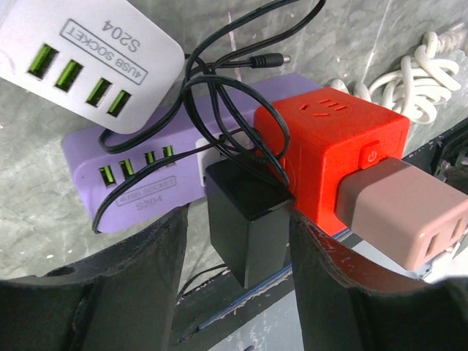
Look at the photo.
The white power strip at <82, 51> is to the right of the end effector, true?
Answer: No.
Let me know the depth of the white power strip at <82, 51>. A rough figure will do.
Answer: 0.12 m.
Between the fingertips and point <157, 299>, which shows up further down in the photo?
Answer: Point <157, 299>.
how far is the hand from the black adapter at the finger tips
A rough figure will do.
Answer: 0.01 m.
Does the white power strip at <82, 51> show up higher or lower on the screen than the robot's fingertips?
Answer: Higher.
